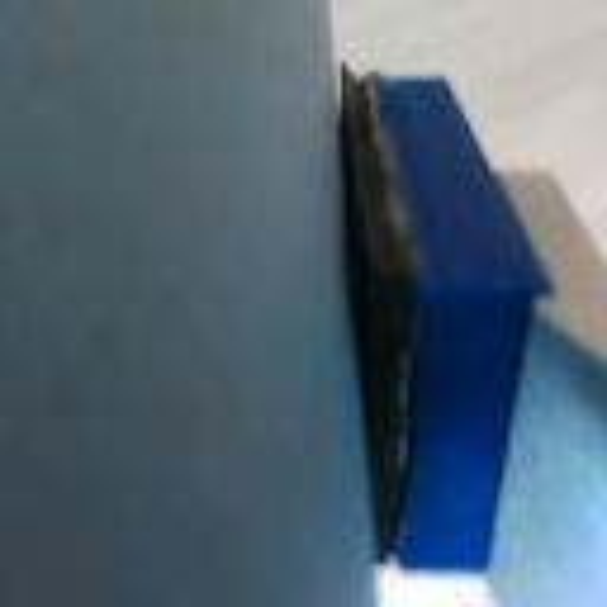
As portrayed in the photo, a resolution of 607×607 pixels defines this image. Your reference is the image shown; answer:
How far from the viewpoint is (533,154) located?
160 millimetres

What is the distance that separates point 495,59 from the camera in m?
0.14

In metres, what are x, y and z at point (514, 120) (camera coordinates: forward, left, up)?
(0.154, -0.055, 0.036)

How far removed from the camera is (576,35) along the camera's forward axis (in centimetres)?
14.3

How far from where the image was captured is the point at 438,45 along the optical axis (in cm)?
14.3

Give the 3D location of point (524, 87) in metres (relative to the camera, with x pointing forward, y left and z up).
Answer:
(0.150, -0.056, 0.041)

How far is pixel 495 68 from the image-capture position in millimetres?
147

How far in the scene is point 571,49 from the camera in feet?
0.48

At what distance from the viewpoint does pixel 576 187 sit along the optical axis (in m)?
0.17

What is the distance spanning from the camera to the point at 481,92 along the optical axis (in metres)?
0.15

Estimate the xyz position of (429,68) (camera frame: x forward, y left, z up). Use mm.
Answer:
(146, -31, 43)

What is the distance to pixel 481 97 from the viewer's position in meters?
0.15
